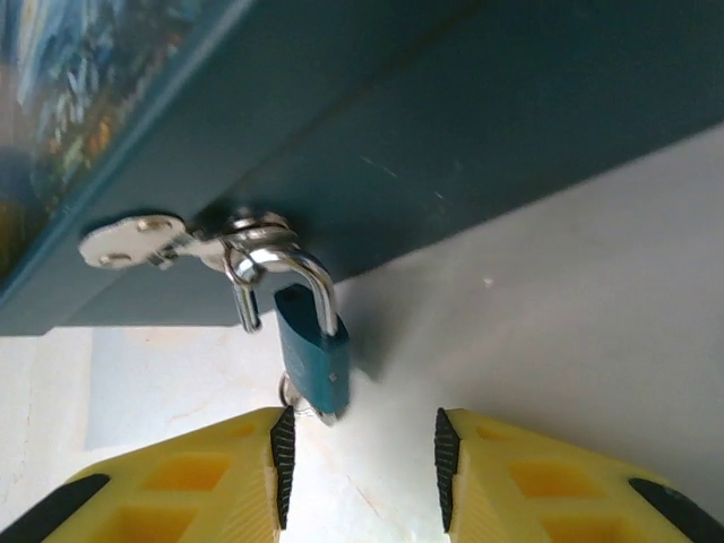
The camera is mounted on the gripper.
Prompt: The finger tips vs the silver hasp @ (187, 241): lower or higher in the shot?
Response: Lower.

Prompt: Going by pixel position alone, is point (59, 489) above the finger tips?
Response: No.

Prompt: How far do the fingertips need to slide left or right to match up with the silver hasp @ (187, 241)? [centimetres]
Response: 3 cm left.

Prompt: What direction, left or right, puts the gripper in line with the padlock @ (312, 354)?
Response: Left.

